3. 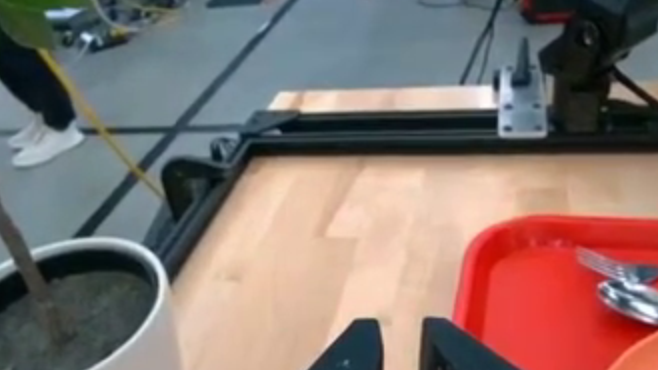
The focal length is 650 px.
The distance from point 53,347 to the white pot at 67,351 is 0.4 in.
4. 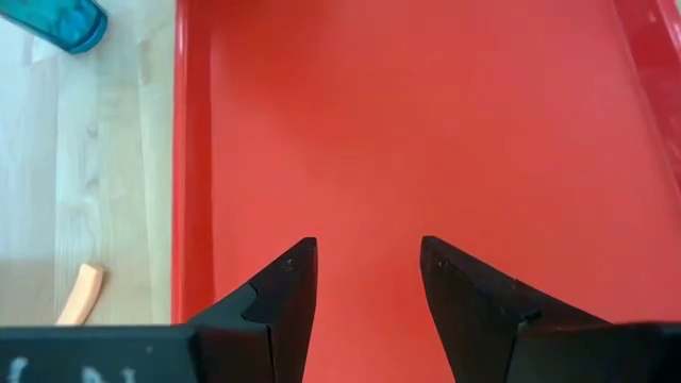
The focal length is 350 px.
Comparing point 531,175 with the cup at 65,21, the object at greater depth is the cup at 65,21.
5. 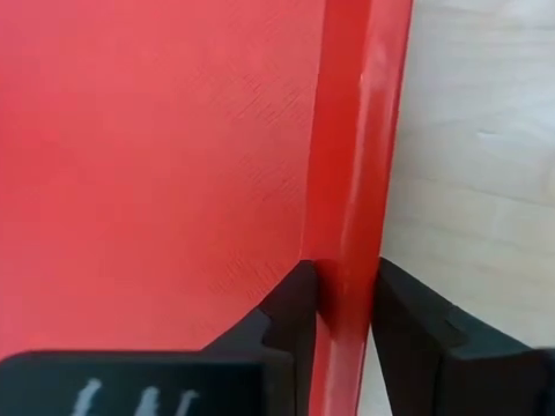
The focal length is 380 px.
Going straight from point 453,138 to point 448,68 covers 0.7 in.
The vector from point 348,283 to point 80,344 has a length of 4.7 in.
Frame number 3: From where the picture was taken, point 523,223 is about 21.9 in away.
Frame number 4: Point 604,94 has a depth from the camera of 8.6 in.
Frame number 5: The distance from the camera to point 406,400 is 2.8 in.
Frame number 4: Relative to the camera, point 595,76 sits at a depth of 8.7 in.
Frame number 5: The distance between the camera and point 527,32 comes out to 3.6 in.
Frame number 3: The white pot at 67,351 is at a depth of 14.0 in.
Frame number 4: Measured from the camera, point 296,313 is 2.9 in away.
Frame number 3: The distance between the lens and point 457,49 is 128.9 in.
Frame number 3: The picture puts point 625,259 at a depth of 20.7 in.
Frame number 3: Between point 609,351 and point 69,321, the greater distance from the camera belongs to point 609,351.
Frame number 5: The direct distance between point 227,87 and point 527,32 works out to 3.4 in.
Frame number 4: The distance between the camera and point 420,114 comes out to 9.6 in.
